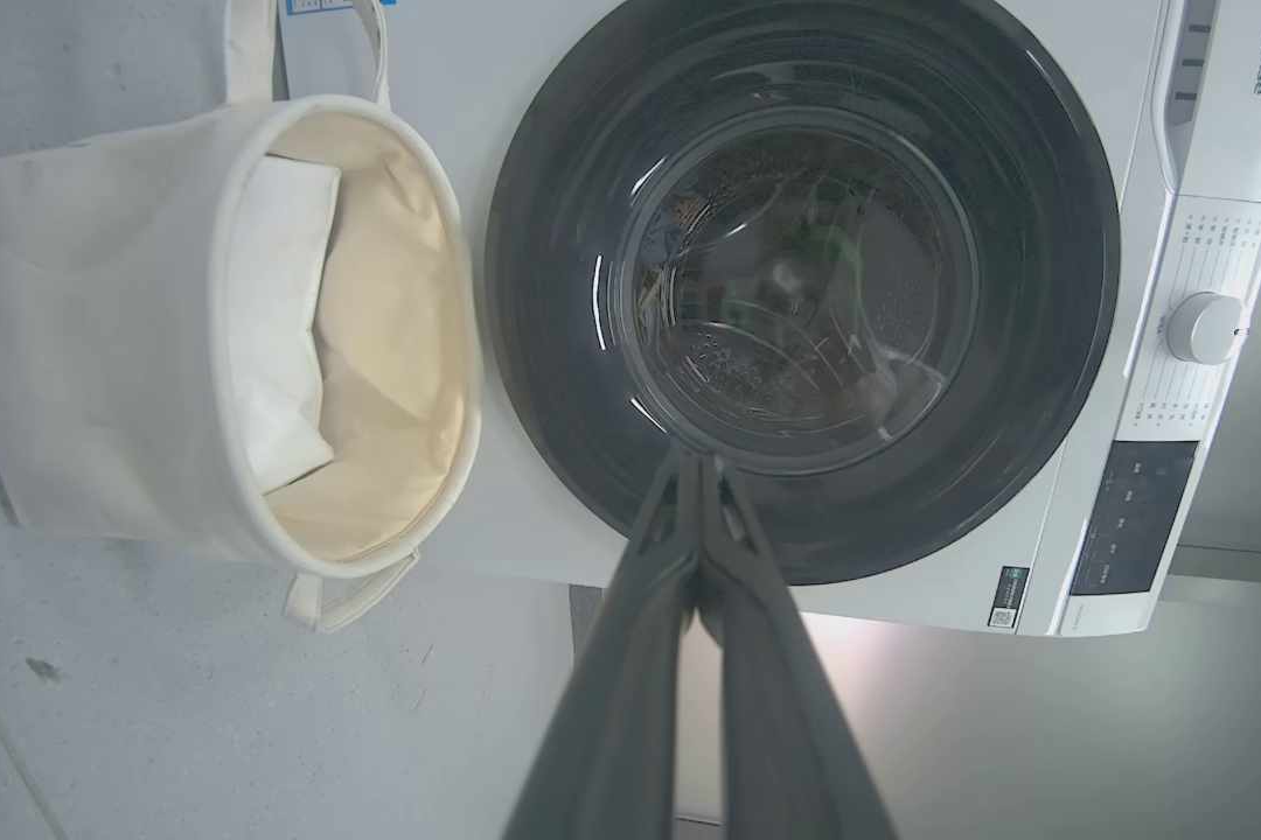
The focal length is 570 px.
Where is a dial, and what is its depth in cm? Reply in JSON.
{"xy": [1207, 322], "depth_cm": 36.0}
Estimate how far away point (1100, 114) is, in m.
0.34
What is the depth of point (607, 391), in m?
0.48
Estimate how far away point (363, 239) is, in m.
0.40
